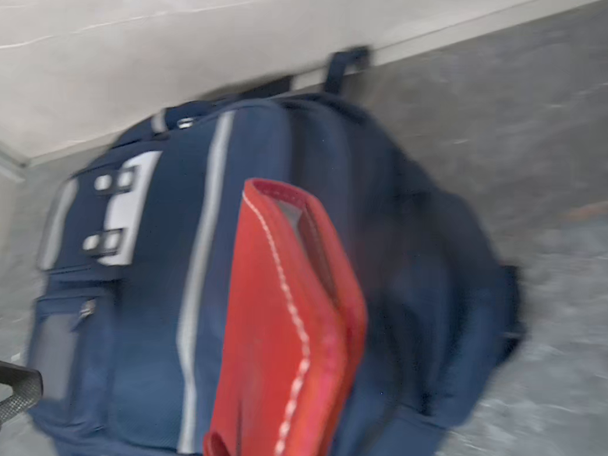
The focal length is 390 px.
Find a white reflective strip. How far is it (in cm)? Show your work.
Location: (219, 148)
Edge pixels: (179, 452), (216, 126)
Size in pixels = sqrt((216 - 179)**2 + (452 - 126)**2) = 328 px
Physical size ~ 21.8 cm
Distance = focal length * physical size / size in pixels = 390 * 21.8 / 328 = 25.9 cm
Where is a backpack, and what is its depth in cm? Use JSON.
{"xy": [141, 223], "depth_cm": 34.4}
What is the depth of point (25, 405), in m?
0.205
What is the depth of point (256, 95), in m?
0.490
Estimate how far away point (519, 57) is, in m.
0.329
